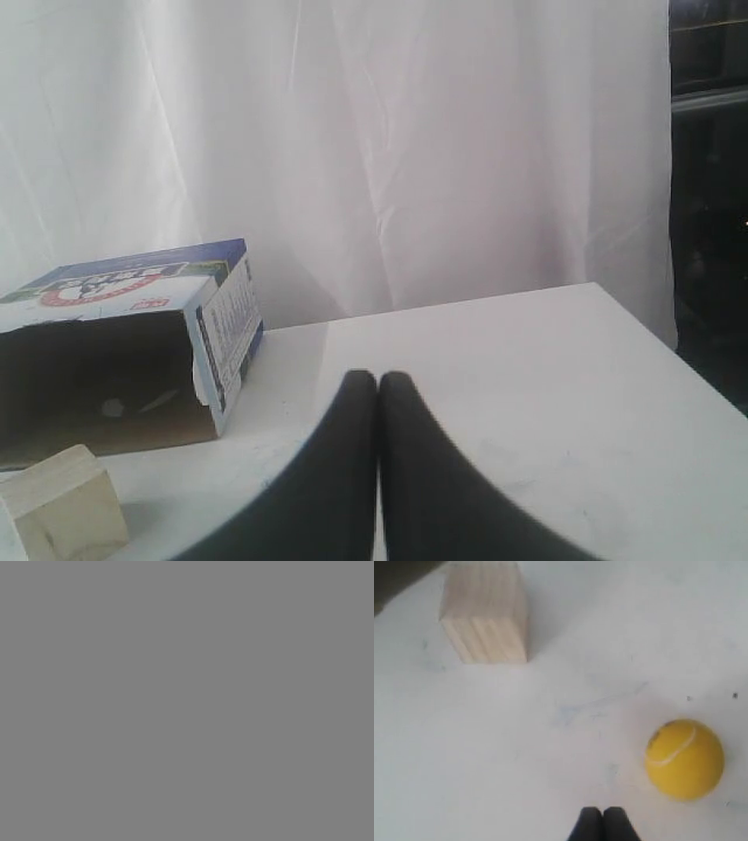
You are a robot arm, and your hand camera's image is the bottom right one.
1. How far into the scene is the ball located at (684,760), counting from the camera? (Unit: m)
About 0.274 m
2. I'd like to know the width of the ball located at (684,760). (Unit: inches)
About 2.3 in
